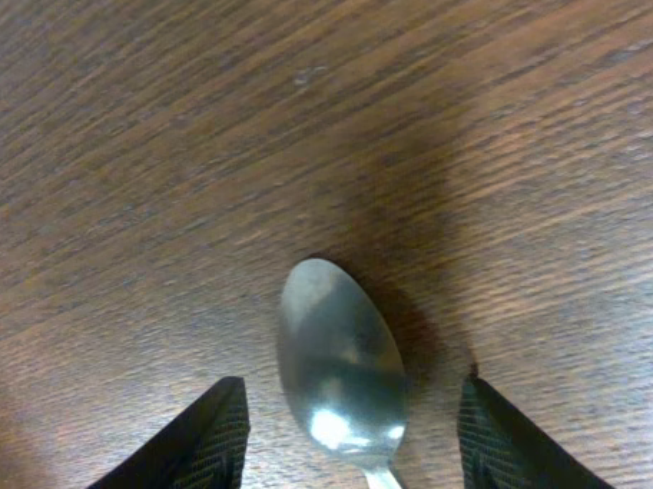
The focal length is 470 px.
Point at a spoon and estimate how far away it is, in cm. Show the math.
Pixel: (341, 366)
Edges: (337, 267), (344, 461)
Size in the image = sqrt((344 - 337)^2 + (461 - 267)^2) = 194 px
Real size ≈ 4.3 cm
Distance from the camera = focal length * real size / size in the image = 470 * 4.3 / 194 = 10.4 cm
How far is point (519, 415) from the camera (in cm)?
7.5
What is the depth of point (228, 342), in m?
0.111
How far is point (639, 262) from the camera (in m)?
0.082
